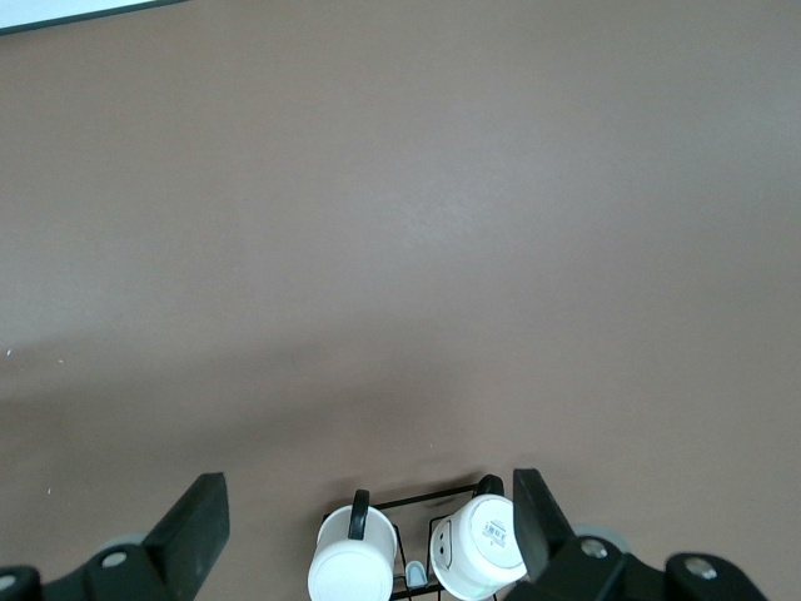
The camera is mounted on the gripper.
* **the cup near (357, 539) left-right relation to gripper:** Left.
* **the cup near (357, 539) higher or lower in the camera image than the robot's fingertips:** Lower.
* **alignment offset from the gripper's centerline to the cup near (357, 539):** 3.5 centimetres left, 22.9 centimetres down.
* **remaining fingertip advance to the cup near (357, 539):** 32.1 centimetres.
